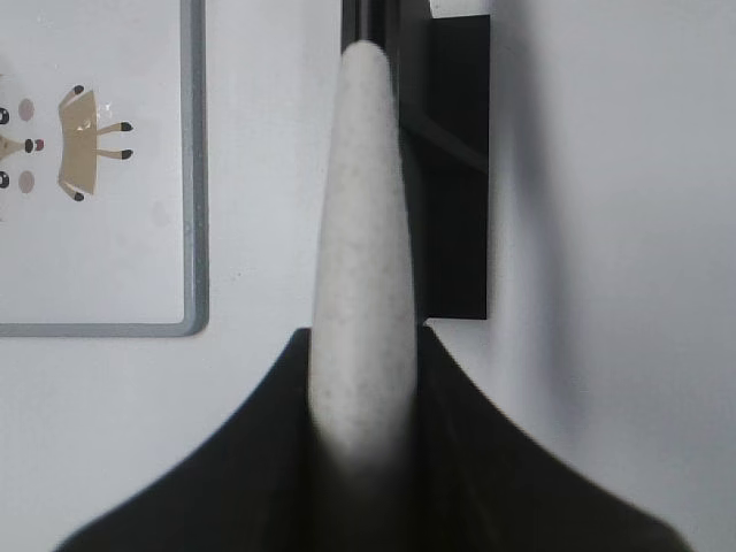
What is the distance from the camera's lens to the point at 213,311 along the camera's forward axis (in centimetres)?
32.3

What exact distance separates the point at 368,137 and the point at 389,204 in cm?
1.5

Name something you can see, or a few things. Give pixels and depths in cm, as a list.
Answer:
- handle (365,243): 9.8 cm

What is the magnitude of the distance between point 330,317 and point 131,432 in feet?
0.950

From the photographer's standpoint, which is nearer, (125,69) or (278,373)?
(278,373)

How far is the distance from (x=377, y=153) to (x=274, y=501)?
0.216 feet

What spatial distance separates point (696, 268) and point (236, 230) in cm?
23.9

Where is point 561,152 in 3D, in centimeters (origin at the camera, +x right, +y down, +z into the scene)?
(9.7, -5.2, 28.8)

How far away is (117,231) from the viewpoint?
12.94 inches

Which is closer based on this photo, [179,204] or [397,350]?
[397,350]

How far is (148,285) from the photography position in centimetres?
32.5

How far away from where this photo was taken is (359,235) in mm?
98

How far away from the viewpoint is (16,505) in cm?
34.7

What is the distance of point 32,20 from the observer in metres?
0.339

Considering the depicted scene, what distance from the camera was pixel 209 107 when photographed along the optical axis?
324mm

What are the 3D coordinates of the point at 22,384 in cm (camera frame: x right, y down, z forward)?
(-21.1, 7.9, 34.6)

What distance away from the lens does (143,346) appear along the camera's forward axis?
33.1 centimetres

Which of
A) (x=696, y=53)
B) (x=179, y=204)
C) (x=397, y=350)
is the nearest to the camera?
(x=397, y=350)
